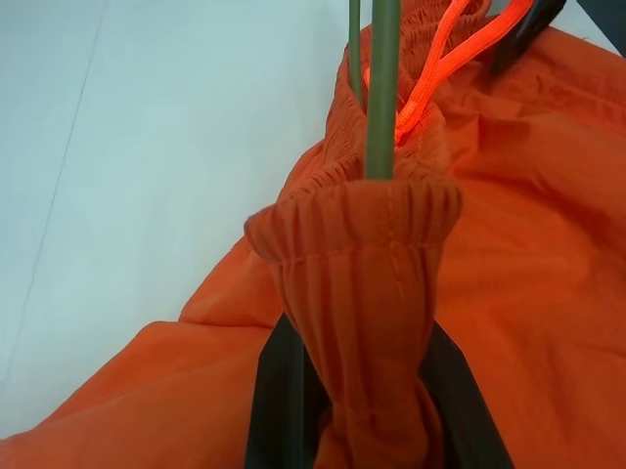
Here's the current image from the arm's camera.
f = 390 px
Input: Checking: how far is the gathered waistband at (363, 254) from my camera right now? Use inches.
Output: ~2 inches.
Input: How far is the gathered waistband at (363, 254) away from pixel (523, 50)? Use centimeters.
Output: ~18 centimeters.
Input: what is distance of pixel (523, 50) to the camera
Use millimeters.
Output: ~186 millimeters.
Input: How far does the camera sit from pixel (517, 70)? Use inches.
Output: ~7 inches.
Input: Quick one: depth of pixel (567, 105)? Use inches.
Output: ~7 inches.
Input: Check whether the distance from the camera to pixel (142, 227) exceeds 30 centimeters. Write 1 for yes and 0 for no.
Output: 0
